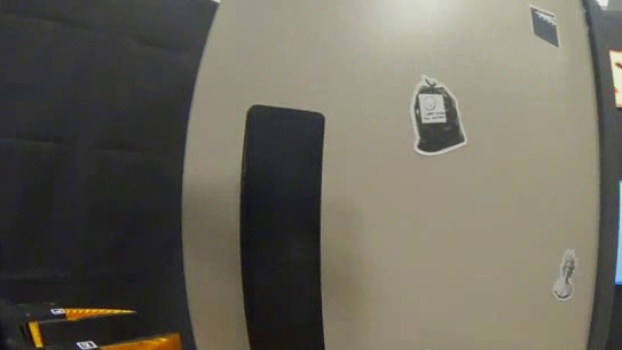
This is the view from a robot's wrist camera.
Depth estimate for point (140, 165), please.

104.5 cm.

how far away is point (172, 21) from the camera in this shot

110.7 cm.

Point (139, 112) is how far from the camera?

106.9 cm.

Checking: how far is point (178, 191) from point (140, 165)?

15.7 cm.

